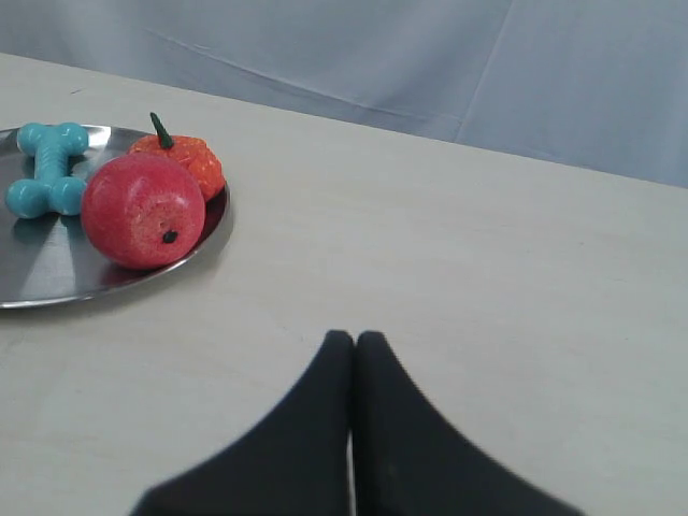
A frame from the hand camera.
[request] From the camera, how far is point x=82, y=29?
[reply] 1035 mm
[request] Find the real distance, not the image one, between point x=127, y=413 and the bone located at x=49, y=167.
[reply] 244 mm
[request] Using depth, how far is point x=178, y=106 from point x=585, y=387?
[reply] 519 mm
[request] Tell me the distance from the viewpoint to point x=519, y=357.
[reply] 377 mm
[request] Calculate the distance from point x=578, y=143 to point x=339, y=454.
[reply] 1029 mm
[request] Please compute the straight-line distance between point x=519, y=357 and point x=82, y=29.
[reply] 1033 mm
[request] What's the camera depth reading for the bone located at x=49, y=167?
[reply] 441 mm
